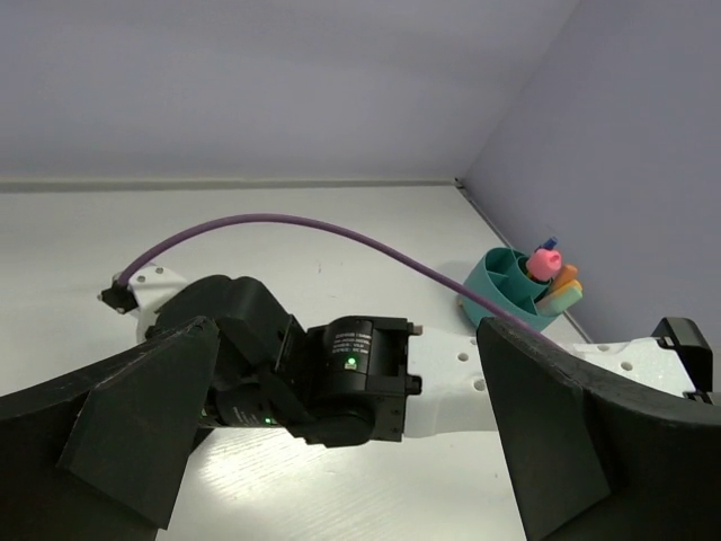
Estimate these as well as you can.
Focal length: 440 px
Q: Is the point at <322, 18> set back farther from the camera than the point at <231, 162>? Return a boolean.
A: false
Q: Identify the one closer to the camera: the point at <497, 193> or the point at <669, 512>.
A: the point at <669, 512>
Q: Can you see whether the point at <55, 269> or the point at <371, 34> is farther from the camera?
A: the point at <371, 34>
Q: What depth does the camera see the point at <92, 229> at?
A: 56.1 cm
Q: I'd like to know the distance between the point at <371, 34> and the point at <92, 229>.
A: 47.9 cm
